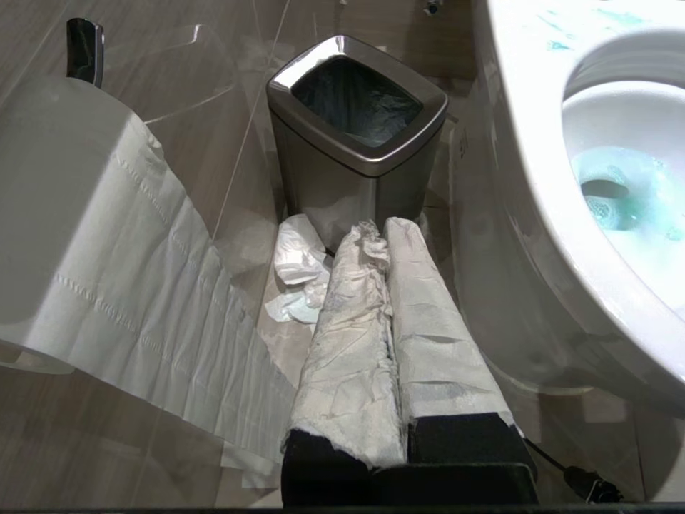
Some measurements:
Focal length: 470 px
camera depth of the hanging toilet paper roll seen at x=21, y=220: 15.4 centimetres.
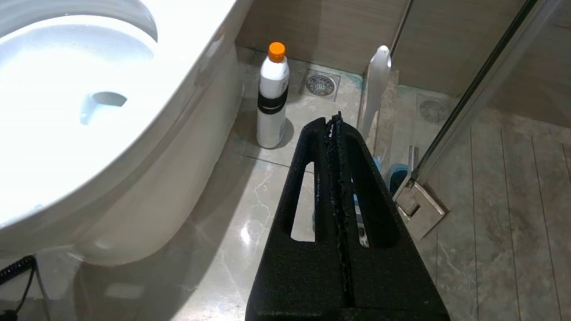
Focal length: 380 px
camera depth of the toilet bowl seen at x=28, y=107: 58.0 centimetres.
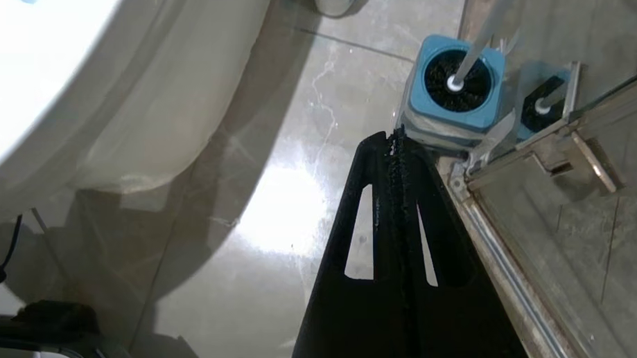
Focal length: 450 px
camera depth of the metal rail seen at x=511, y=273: 58.5 centimetres.
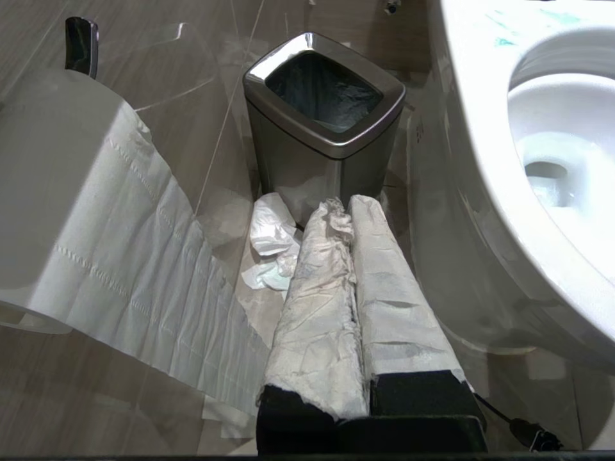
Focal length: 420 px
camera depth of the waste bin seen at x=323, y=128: 59.8 centimetres.
